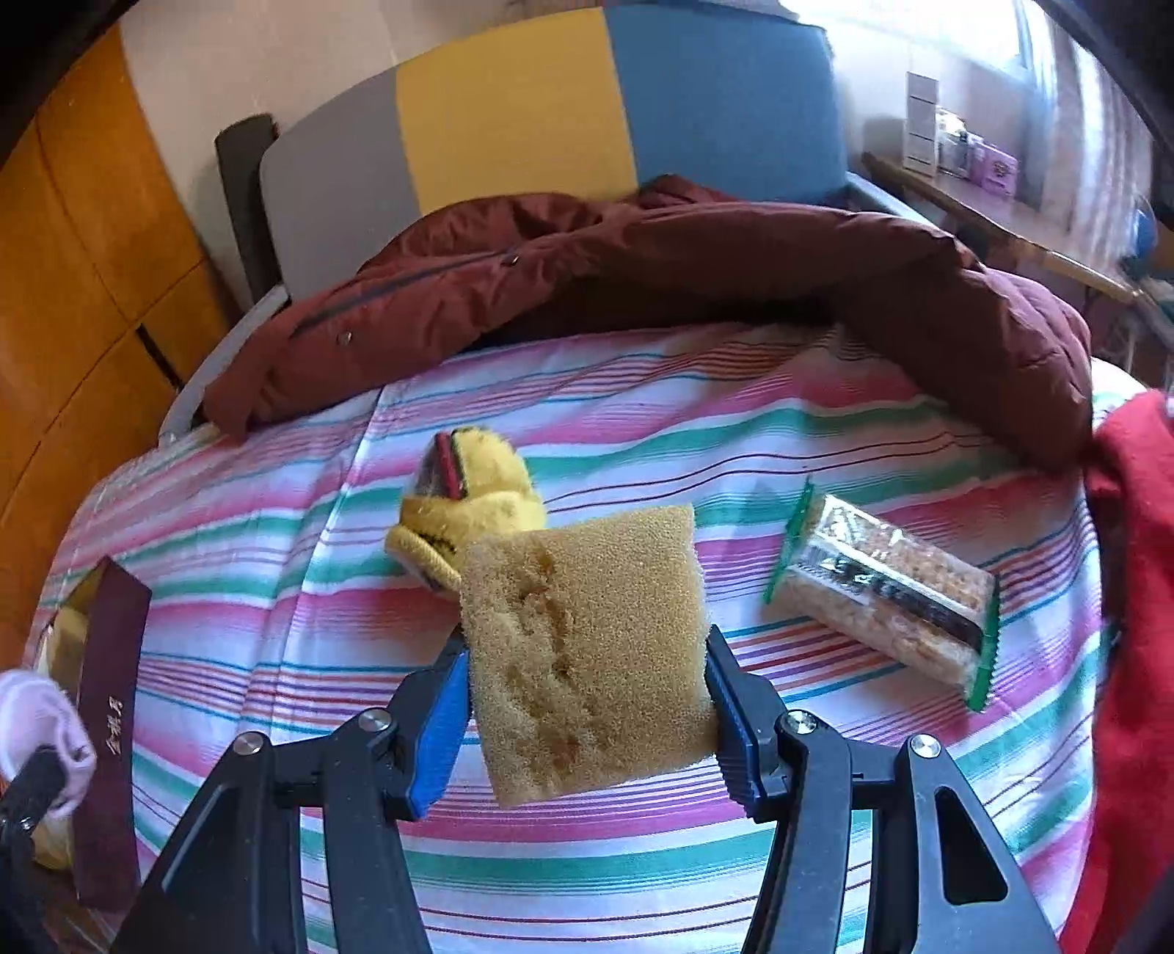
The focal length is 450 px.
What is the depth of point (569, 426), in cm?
23.4
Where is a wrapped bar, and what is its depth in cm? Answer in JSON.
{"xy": [888, 609], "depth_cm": 13.6}
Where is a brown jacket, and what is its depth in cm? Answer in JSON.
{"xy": [660, 271], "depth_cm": 23.5}
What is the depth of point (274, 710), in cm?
16.1
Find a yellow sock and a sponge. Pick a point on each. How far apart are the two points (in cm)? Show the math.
Yellow sock: at (469, 514), depth ≈ 16.4 cm
Sponge: at (587, 652), depth ≈ 9.6 cm
Difference across the image ≈ 5.3 cm
Depth difference = 16.4 − 9.6 = 6.8 cm
Total distance = √(difference across the image² + depth difference²) = √(5.3² + 6.8²) = 8.6 cm
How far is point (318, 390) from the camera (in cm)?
27.0
